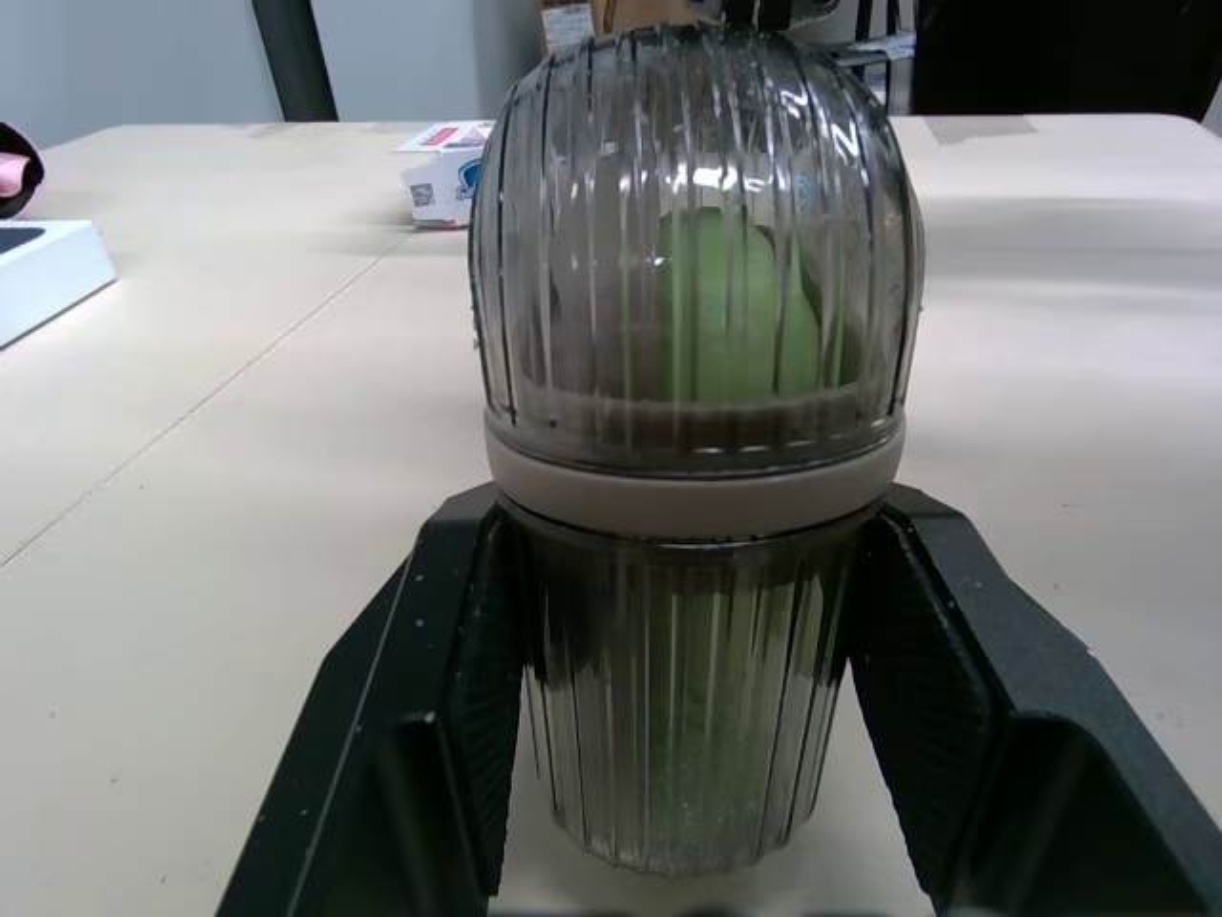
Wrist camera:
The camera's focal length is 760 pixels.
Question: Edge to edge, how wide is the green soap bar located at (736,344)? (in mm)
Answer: 12mm.

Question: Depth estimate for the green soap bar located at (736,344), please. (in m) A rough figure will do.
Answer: 0.06m.

